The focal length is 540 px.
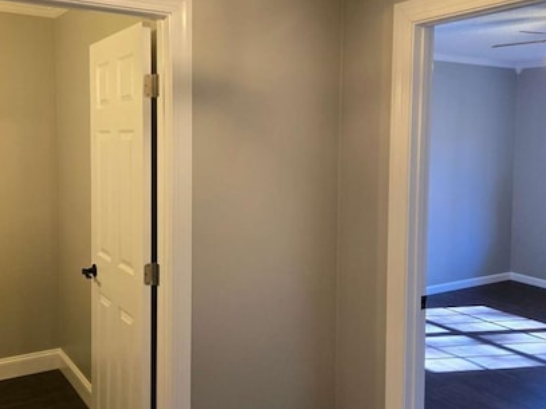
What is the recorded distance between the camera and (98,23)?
9.61 ft

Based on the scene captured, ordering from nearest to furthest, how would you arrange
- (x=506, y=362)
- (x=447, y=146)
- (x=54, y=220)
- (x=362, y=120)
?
(x=362, y=120), (x=54, y=220), (x=506, y=362), (x=447, y=146)

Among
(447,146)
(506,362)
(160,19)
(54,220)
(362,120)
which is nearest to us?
(160,19)

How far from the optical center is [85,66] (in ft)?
10.3

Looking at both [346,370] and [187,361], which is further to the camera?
[346,370]

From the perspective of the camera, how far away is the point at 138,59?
217 centimetres

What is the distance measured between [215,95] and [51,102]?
1947 millimetres

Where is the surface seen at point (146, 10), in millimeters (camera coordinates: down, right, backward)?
(-743, -481, -1978)

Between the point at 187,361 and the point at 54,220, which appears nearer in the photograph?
the point at 187,361

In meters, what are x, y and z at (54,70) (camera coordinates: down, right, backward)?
(-0.94, -1.53, -3.60)

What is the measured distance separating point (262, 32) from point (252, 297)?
116cm

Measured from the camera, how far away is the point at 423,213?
233 cm

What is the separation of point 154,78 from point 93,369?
63.7 inches

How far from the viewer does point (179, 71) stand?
2087mm

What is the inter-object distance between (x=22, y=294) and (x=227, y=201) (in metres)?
2.14

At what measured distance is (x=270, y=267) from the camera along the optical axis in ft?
8.04

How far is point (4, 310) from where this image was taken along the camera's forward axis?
3.57 meters

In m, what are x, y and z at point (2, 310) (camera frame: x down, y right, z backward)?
(0.72, -1.84, -3.57)

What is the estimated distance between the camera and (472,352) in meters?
4.61

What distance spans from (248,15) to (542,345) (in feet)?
13.2

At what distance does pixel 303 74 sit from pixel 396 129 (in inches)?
19.2

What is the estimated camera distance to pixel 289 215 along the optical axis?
8.13 ft

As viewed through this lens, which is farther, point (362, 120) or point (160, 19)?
point (362, 120)
